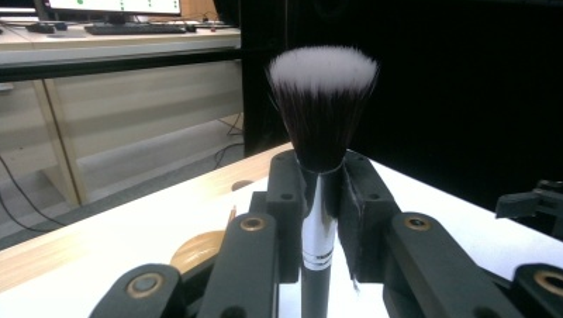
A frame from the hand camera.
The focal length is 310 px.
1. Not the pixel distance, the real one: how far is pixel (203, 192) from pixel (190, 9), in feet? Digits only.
6.3
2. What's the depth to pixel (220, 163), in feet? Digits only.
6.6
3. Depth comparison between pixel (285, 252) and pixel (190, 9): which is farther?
pixel (190, 9)
